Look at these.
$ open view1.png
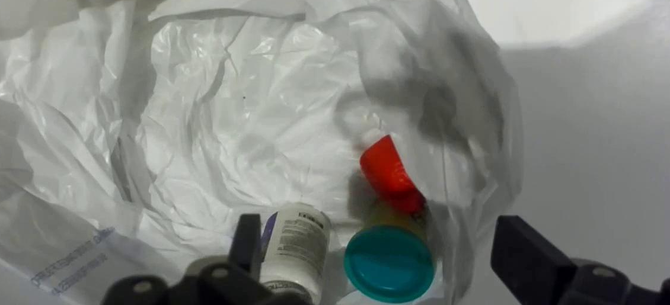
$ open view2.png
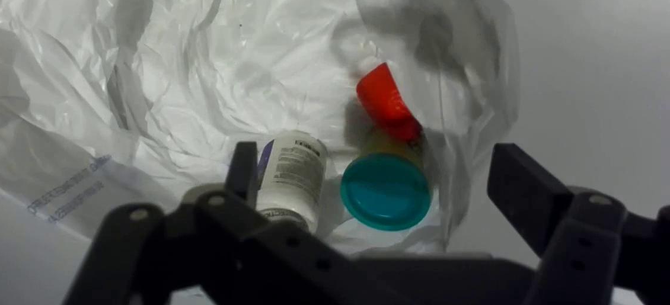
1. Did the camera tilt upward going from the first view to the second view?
No
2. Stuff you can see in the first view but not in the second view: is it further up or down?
Up
